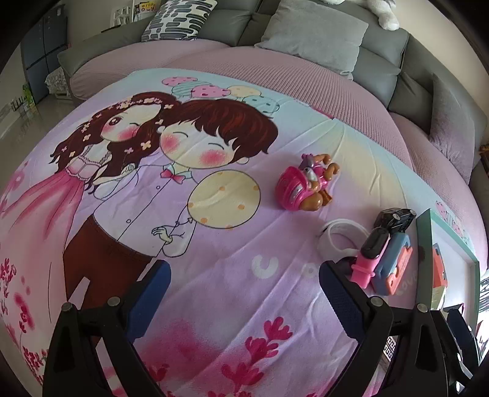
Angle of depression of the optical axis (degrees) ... 56
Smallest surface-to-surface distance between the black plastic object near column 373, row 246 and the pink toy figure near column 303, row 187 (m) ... 0.05
